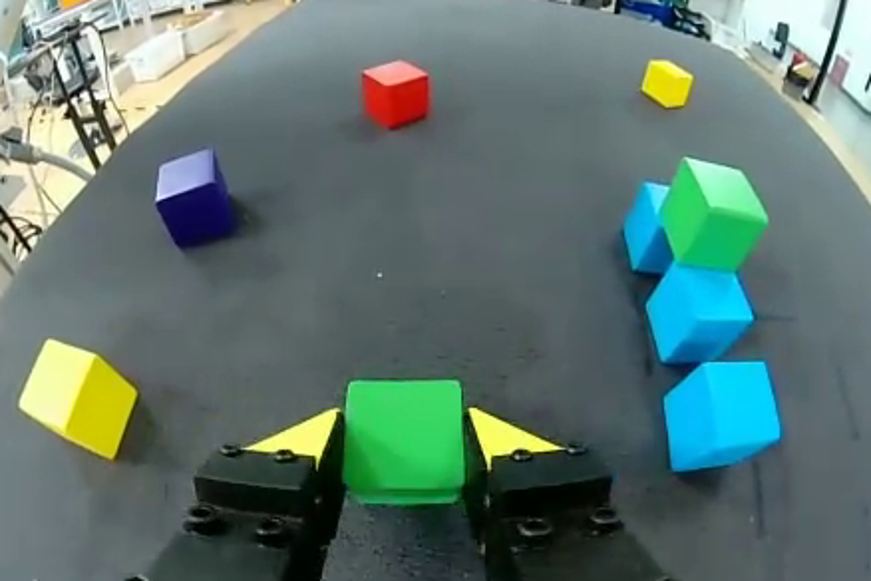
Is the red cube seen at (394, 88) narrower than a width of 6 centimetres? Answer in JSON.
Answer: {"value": true}
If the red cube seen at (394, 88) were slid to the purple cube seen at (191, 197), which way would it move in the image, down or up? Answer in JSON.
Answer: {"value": "down"}
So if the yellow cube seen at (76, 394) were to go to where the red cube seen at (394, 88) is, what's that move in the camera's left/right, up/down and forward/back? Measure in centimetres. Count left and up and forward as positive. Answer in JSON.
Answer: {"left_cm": -9.5, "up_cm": 14.3, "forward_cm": 13.2}
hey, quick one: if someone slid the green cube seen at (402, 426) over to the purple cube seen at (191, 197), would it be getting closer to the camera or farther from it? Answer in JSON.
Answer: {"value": "farther"}
